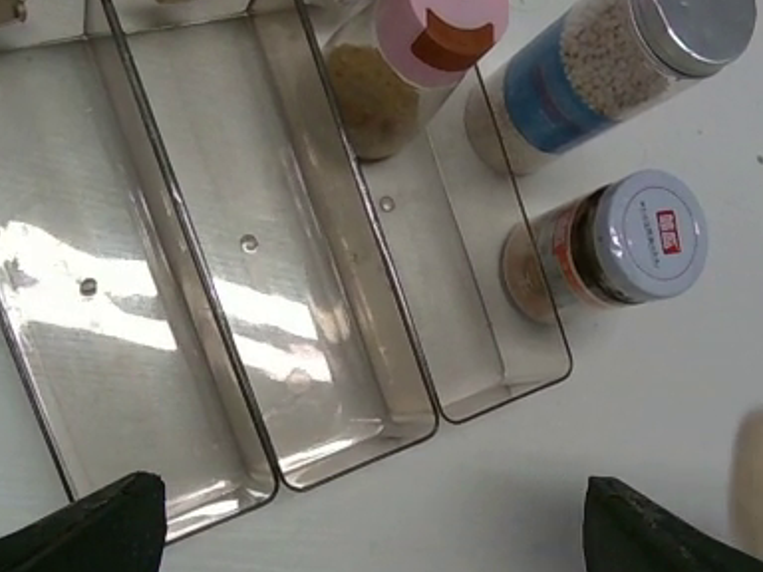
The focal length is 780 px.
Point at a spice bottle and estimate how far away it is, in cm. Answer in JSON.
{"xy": [672, 18], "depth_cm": 30.1}
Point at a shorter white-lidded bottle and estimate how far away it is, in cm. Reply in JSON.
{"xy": [622, 247], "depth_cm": 35.4}
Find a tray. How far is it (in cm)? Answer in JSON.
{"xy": [66, 203], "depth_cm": 34.9}
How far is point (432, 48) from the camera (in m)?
0.306
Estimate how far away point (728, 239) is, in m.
0.510
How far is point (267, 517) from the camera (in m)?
0.381
